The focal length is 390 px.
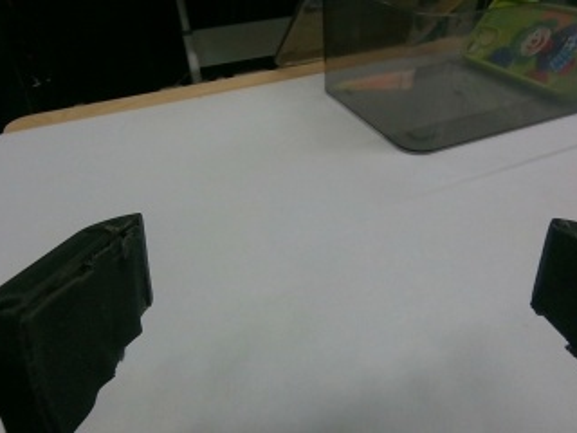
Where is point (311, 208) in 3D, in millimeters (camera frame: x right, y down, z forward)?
(15, -5, 255)

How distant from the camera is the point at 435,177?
0.272 m

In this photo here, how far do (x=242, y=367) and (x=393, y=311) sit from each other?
0.248 feet

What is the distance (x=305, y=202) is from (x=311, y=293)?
7.7cm

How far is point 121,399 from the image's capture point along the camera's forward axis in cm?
16.3

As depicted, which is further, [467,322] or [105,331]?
[467,322]

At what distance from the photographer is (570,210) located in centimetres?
23.6

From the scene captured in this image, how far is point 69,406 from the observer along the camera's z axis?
0.203ft

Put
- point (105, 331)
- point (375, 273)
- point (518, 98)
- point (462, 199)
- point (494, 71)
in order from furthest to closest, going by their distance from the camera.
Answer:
point (518, 98), point (494, 71), point (462, 199), point (375, 273), point (105, 331)

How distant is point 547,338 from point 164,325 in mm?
177

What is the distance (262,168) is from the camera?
0.973ft

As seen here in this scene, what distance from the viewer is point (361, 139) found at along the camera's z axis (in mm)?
322

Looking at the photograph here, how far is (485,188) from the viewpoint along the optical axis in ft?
0.847

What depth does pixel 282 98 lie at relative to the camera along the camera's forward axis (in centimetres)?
39.9

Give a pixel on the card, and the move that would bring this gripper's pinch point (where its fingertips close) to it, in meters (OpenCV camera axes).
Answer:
(554, 42), offset (0.181, -0.135, 0.164)

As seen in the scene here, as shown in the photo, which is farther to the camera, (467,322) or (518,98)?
(518,98)

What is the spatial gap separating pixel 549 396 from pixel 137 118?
378mm

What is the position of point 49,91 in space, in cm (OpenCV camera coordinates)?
(-93.5, -49.2, 156.6)
